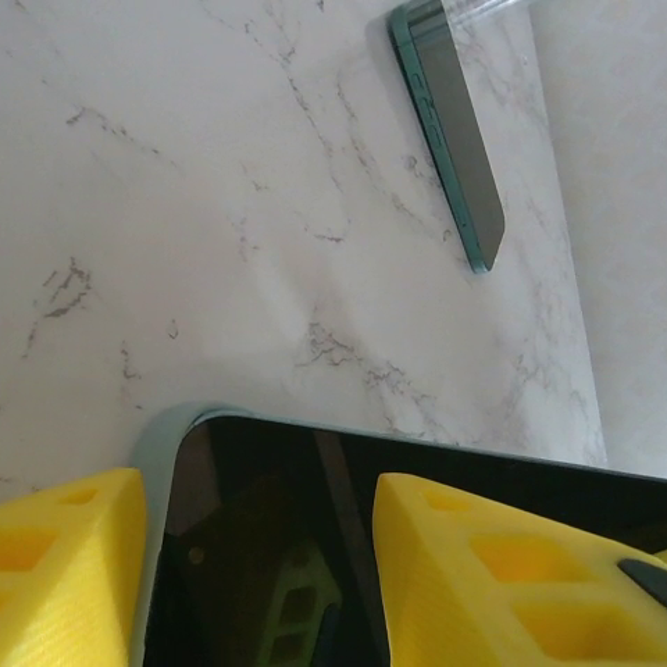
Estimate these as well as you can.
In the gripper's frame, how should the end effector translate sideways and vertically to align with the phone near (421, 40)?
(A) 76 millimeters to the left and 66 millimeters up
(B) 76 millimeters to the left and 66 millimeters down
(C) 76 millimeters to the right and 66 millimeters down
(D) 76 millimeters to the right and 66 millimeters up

(D) 76 millimeters to the right and 66 millimeters up

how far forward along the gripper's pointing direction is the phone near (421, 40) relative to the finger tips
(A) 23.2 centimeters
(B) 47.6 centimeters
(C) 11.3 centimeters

(A) 23.2 centimeters

